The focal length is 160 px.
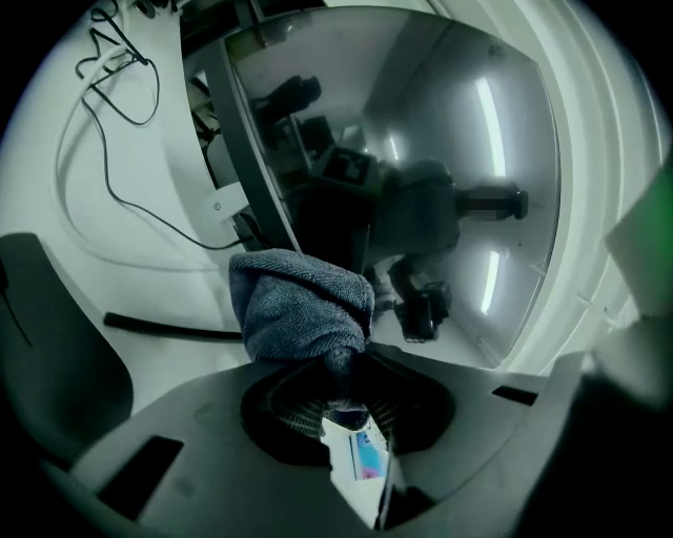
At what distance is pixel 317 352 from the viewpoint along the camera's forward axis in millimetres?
79

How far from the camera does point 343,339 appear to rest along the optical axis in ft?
0.279

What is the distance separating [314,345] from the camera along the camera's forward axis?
8.0 cm

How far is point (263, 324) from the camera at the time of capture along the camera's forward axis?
9.0cm

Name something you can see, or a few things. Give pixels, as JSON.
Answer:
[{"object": "bunched blue-grey terry cloth", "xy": [303, 307]}]
